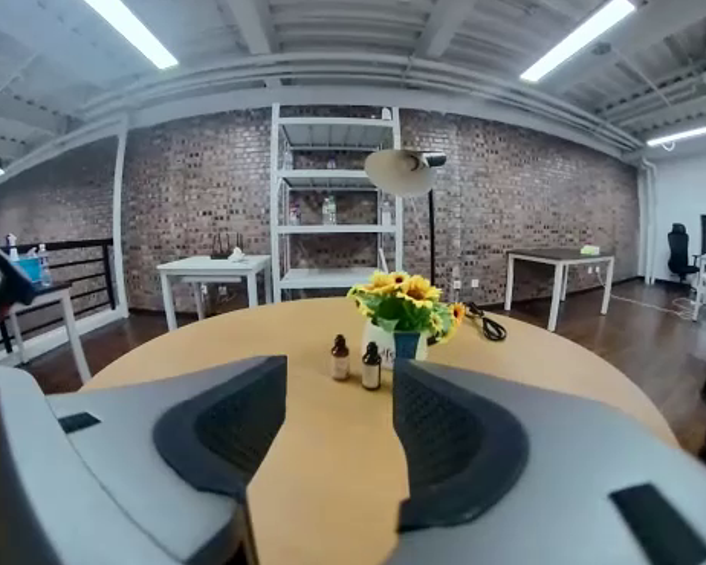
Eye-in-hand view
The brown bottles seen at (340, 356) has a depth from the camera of 386mm.
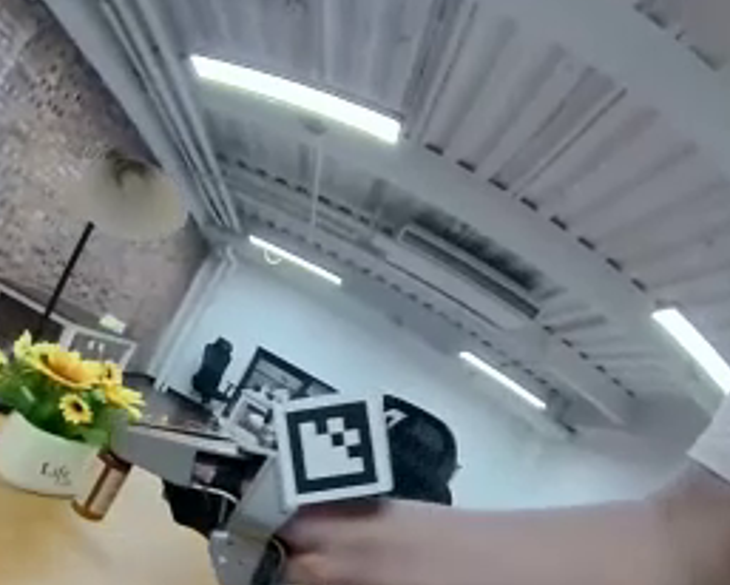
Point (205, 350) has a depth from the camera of 5294mm.
